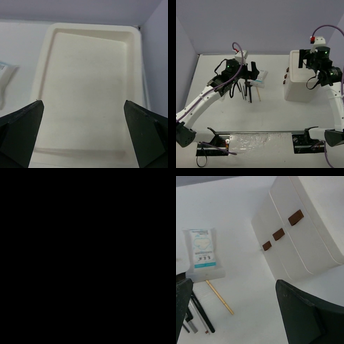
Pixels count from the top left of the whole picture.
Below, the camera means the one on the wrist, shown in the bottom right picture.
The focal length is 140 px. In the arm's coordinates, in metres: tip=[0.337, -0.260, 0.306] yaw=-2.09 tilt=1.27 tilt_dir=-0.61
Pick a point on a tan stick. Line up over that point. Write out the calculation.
Tan stick: at (219, 297)
Going straight down, the gripper lands at: (208, 306)
Gap right in the picture ≈ 0.029 m
Gap up in the picture ≈ 0.026 m
Picture right, in the arm's axes = (cos(yaw), sin(yaw)) = (cos(-2.09), sin(-2.09)) = (-0.496, -0.868)
Picture up, in the arm's axes = (-sin(yaw), cos(yaw)) = (0.868, -0.496)
Move = gap right · picture right + gap up · picture up = 0.029 · (-0.496, -0.868) + 0.026 · (0.868, -0.496) = (0.008, -0.038) m
New position = tip + move = (0.337, -0.260) + (0.008, -0.038) = (0.345, -0.298) m
Distance to move = √(0.008² + (-0.038)²) = 0.039 m
Lined up before moving (within 0.02 m)? 0.039 ≥ 0.02, so no
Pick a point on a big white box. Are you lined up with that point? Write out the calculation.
Big white box: at (306, 248)
Going straight down, the gripper lands at: (208, 306)
Gap right in the picture ≈ 0.220 m
Gap up in the picture ≈ 0.135 m
Picture right, in the arm's axes = (cos(yaw), sin(yaw)) = (cos(-2.09), sin(-2.09)) = (-0.496, -0.868)
Picture up, in the arm's axes = (-sin(yaw), cos(yaw)) = (0.868, -0.496)
Move = gap right · picture right + gap up · picture up = 0.220 · (-0.496, -0.868) + 0.135 · (0.868, -0.496) = (0.008, -0.258) m
New position = tip + move = (0.337, -0.260) + (0.008, -0.258) = (0.345, -0.518) m
Distance to move = √(0.008² + (-0.258)²) = 0.258 m
Lined up (within 0.02 m)? 0.258 ≥ 0.02, so no
